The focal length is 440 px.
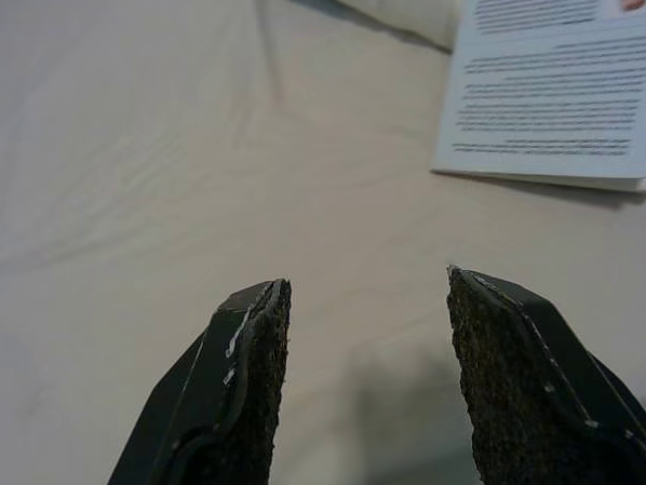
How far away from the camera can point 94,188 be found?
0.42 metres

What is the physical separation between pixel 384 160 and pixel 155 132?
0.23 meters

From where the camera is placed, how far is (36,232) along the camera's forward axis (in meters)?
0.41

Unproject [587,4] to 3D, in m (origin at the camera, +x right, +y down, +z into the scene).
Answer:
(0.166, -0.149, 0.275)

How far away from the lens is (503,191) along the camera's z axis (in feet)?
1.01

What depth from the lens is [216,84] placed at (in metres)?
0.45

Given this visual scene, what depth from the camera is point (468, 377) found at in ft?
0.31

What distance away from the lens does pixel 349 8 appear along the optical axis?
0.44m

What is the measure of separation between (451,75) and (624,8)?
0.358 feet

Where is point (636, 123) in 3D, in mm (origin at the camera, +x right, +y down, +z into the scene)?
(183, -69, 255)

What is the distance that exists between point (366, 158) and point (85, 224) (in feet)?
0.85

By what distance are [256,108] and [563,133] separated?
0.856 feet

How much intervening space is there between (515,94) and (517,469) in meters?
0.28

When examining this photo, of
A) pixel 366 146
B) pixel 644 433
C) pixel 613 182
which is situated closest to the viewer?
pixel 644 433

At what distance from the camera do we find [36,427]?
0.31 meters

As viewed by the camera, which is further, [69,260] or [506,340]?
[69,260]

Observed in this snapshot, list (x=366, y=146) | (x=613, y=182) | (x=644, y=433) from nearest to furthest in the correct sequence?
1. (x=644, y=433)
2. (x=613, y=182)
3. (x=366, y=146)

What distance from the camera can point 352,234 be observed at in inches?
12.78

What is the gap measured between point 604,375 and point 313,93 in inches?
14.85

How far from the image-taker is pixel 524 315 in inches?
2.89

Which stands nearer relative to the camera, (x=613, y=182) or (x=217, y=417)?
(x=217, y=417)

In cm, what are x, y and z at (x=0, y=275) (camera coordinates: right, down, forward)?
(-28.9, 3.0, 39.7)

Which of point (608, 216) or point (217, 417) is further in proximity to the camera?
point (608, 216)
